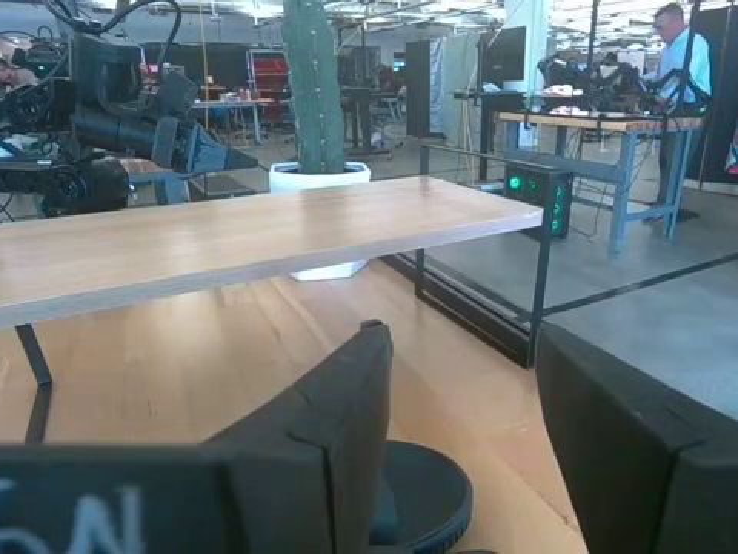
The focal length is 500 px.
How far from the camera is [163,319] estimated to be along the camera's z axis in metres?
0.585

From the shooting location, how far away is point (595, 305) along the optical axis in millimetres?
2451

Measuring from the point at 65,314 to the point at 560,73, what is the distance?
4.134 metres

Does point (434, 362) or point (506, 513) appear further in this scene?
point (434, 362)

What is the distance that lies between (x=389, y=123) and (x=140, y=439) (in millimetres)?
5255

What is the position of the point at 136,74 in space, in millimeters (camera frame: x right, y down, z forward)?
(-284, -248, 639)

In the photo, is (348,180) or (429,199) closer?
(429,199)

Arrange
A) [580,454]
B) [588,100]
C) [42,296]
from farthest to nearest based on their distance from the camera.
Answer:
[588,100]
[42,296]
[580,454]

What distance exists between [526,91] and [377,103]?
1.741 meters

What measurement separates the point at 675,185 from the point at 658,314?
4.777 ft

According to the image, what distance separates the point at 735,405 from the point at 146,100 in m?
1.962

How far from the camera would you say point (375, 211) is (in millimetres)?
420

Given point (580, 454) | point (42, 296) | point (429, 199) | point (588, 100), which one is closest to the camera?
point (580, 454)

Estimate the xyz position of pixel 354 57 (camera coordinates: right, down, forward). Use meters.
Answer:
(-0.132, -2.132, 4.886)

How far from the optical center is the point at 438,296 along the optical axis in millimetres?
591

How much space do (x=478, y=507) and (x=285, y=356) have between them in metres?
0.250

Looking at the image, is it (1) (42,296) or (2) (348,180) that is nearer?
(1) (42,296)

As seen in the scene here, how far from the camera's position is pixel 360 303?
0.603 meters

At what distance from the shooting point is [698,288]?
2.583 metres

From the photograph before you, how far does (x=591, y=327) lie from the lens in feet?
7.358

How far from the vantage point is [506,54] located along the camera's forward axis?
4.109 m

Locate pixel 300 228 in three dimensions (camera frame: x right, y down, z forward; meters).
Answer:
(-0.049, -0.036, 0.374)

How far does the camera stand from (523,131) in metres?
3.915
